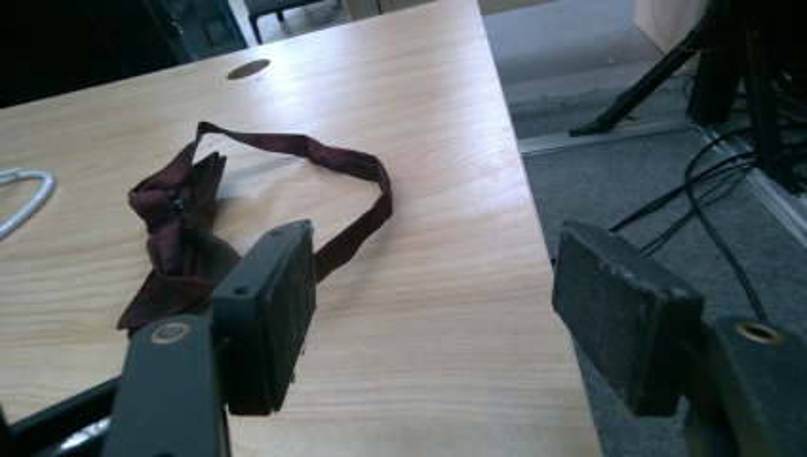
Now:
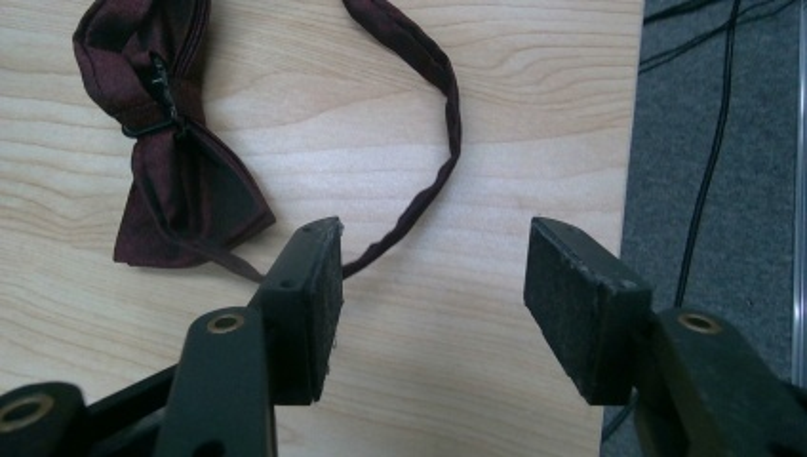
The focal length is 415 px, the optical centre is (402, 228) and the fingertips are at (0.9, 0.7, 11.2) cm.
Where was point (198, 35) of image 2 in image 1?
[211, 188]
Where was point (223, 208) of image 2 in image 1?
[212, 271]
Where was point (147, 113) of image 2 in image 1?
[166, 212]
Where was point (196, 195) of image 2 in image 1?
[193, 268]
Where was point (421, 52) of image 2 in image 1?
[360, 164]
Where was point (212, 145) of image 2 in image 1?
[208, 237]
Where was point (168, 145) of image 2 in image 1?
[175, 228]
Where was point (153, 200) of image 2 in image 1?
[157, 261]
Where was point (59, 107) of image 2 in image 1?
[110, 261]
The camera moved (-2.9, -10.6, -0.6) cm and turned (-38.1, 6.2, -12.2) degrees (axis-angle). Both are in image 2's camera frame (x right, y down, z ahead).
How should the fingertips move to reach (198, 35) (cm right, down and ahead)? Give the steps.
Match in image 1: (211, 188)
Lens distortion: small
With the camera's turn undone = (211, 188) rotated by (38.1, -6.2, 12.2) degrees = (109, -266)
Shift in y = -266 - 35 = -301 px
Pixels from centre = -266 - 228 = -494 px
Depth = (focal length · move down - pixels from centre · move ahead) / shift = (415 · (-10.6) - (-494) · (-0.6)) / (-301) = (-4399 - 296.4) / (-301) = -4695.4 / (-301) = 15.6 cm
Right of the camera = (x - centre x) · depth / focal length = (198 - 402) · 15.6 / 415 = -7.7 cm
Down from the camera = (y - centre y) · depth / focal length = (35 - 228) · 15.6 / 415 = -7.3 cm
From the fingertips = (right, down, depth) - fingertips = (-7.7, -7.3, 15.6) - (0.9, 0.7, 11.2) = (-8.6, -8.0, 4.4) cm
Between the fingers? no
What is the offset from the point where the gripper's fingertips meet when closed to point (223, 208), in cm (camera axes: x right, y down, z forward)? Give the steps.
Match in image 1: (212, 271)
Lens distortion: small
With the camera's turn undone = (212, 271) rotated by (38.1, -6.2, 12.2) degrees = (131, -105)
Shift in y = -105 - 208 = -313 px
Pixels from centre = -105 - 228 = -333 px
Depth = (focal length · move down - pixels from centre · move ahead) / shift = (415 · (-10.6) - (-333) · (-0.6)) / (-313) = (-4399 - 199.8) / (-313) = -4598.8 / (-313) = 14.7 cm
Right of the camera = (x - centre x) · depth / focal length = (223 - 402) · 14.7 / 415 = -6.3 cm
Down from the camera = (y - centre y) · depth / focal length = (208 - 228) · 14.7 / 415 = -0.7 cm
From the fingertips = (right, down, depth) - fingertips = (-6.3, -0.7, 14.7) - (0.9, 0.7, 11.2) = (-7.2, -1.4, 3.5) cm
Between the fingers? no
